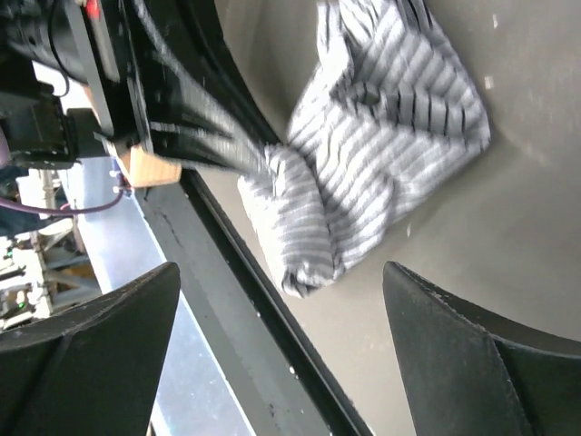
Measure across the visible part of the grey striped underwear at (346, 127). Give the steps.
True span ≈ 13.8 cm
Edges: (249, 215), (446, 37)
Span in pixels = √((446 − 249)² + (215 − 37)²) = 266 px
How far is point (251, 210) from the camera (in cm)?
22.2
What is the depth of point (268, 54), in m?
0.230
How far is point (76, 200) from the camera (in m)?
0.927
